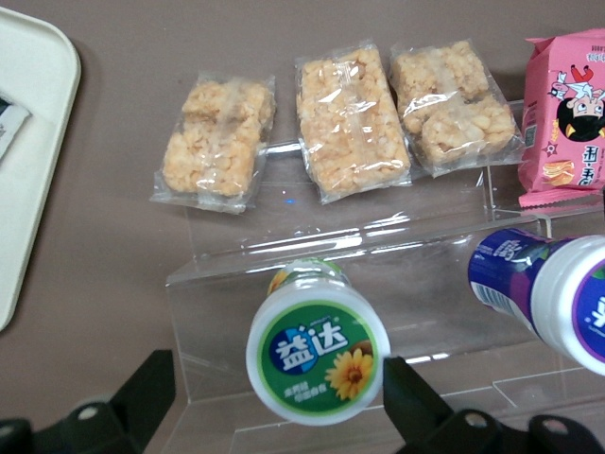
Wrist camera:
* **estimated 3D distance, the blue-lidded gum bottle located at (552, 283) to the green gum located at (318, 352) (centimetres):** 9.7
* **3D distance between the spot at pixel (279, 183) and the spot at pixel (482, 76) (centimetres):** 17.2
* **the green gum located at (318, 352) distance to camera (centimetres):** 13.9
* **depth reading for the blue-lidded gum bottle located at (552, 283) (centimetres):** 14.4
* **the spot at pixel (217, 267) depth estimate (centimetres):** 30.3
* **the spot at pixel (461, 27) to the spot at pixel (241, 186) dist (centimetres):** 22.7
